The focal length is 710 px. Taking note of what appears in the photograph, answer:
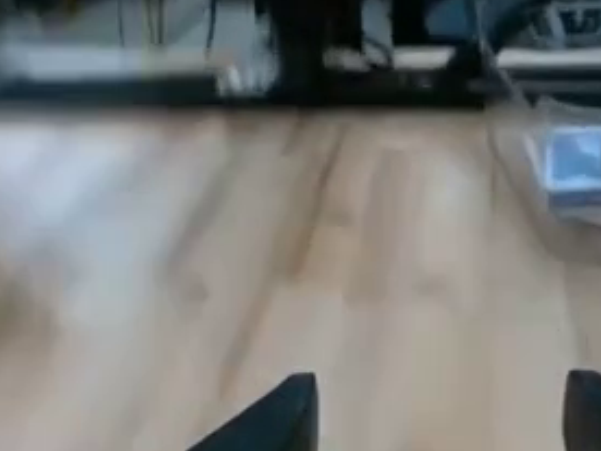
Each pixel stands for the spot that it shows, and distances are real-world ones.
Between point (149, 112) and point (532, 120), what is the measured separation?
15.33 inches

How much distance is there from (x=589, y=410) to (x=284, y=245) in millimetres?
400

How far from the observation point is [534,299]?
404 mm

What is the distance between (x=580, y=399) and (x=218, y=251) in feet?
1.322

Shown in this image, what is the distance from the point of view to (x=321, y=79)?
27.14 inches

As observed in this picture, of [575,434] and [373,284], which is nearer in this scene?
[575,434]

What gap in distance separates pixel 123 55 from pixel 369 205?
1.404 feet

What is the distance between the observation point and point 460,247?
0.462 meters

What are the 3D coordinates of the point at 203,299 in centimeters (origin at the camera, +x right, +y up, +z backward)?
(-5.8, -4.6, -44.0)

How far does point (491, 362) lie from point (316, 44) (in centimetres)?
40.0

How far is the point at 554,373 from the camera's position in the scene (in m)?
0.349

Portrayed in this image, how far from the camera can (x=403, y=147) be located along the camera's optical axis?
1.964ft

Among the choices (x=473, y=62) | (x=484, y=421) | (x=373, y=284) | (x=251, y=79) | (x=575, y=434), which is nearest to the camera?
(x=575, y=434)

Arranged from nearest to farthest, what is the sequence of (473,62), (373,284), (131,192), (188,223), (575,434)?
(575,434), (373,284), (188,223), (131,192), (473,62)

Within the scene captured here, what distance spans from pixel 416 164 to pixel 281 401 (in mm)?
495

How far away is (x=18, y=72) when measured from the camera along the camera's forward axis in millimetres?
799

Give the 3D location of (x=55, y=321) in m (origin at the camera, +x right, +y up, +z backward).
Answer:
(-0.145, -0.058, -0.437)

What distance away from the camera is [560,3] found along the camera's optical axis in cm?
59.0

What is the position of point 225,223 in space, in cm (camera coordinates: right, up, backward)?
(-5.2, 0.1, -51.8)

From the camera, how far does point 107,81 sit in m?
0.754

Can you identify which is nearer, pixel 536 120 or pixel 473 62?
pixel 536 120

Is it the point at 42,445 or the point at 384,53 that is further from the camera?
the point at 384,53

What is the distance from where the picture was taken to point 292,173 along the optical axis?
22.74 inches
